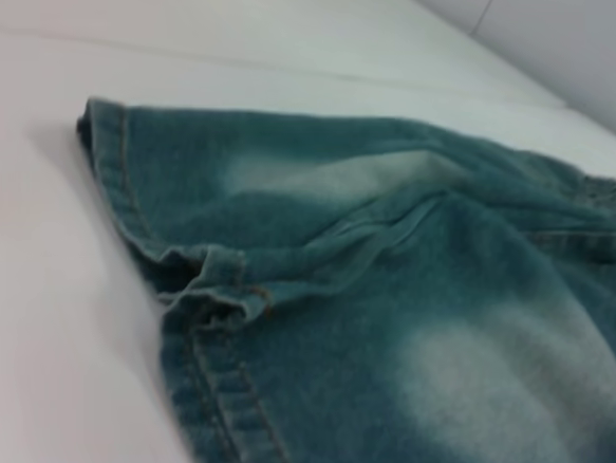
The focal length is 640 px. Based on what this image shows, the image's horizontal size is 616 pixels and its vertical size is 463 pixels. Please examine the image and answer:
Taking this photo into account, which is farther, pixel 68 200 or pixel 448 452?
pixel 68 200

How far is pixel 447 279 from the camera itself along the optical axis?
379mm

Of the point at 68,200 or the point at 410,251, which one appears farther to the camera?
the point at 410,251

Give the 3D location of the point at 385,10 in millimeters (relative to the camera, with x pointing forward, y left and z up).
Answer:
(1011, -121, 347)

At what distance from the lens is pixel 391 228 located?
36.9 centimetres

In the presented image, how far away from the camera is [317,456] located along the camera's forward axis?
24.3cm

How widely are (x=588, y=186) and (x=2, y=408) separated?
511mm

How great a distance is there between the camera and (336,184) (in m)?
0.381

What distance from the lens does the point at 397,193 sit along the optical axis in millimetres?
402

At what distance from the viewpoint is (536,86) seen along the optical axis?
3.228 ft

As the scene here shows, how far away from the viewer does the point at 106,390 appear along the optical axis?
0.234 meters

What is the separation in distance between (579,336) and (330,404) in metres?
0.170

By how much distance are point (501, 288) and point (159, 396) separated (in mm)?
224

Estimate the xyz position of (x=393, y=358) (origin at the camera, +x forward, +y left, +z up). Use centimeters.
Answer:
(30.4, -4.0, -6.0)

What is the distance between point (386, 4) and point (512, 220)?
2.278 feet

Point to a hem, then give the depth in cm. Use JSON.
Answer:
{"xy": [201, 286], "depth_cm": 25.8}

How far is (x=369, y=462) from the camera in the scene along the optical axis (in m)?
0.251

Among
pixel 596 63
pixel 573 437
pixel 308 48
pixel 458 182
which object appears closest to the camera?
pixel 573 437
